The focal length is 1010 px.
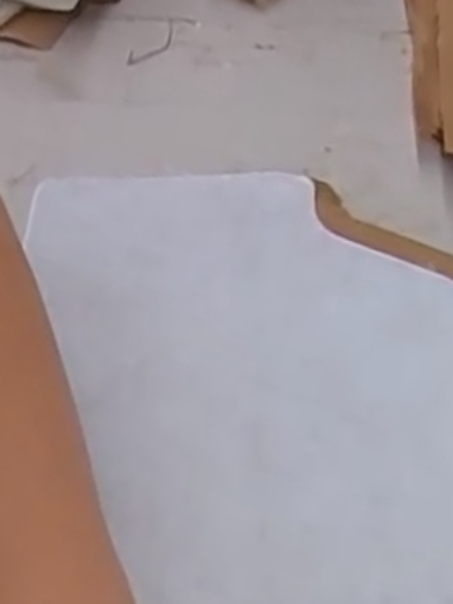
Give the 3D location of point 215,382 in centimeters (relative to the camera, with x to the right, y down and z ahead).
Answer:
(-0.4, 2.7, 36.1)

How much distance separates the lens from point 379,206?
0.406 m

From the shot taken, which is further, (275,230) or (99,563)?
(275,230)

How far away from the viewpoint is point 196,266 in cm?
39.6

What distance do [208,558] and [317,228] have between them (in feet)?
0.449

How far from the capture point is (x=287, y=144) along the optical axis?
431mm

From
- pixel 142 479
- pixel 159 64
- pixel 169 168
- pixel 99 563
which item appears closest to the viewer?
pixel 99 563

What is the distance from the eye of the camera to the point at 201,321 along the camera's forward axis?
379mm

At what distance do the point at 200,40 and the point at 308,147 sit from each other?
0.095 m

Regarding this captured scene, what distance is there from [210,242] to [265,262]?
0.024 meters

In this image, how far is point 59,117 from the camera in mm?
451

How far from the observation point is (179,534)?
1.073 ft

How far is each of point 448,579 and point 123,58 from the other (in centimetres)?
27.6

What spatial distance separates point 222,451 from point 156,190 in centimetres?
12.3

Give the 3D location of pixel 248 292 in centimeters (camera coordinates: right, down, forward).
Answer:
(0.8, -0.4, 38.7)

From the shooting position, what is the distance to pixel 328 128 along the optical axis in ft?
1.427

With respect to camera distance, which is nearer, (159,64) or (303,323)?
(303,323)

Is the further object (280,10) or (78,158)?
(280,10)

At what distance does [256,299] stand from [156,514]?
93mm

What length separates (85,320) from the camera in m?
0.379

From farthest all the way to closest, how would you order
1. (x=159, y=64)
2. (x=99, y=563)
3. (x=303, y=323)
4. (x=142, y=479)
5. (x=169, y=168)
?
(x=159, y=64) → (x=169, y=168) → (x=303, y=323) → (x=142, y=479) → (x=99, y=563)

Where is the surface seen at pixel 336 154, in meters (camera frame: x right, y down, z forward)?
(0.047, -0.063, 0.426)

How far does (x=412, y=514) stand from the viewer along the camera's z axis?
1.077ft
